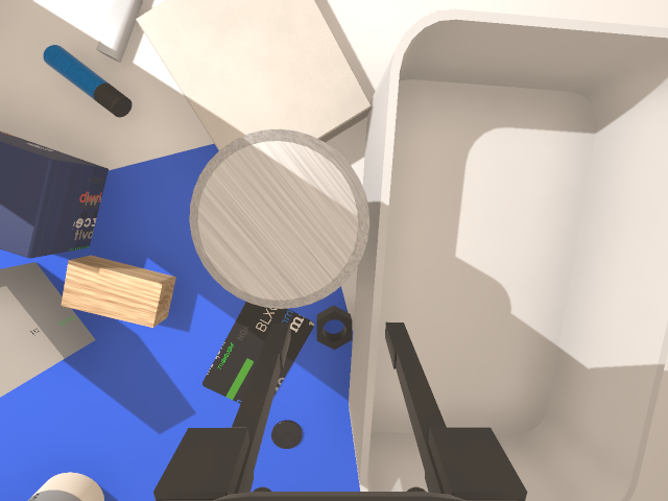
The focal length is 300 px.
the battery near (87, 80) depth	187 mm
which nearer the coin near (286, 434) vs the can near (279, 218)	the can
less depth (the bin near (518, 247) vs the box near (257, 66))	the box
estimated depth of the spot at pixel (572, 343)	226 mm
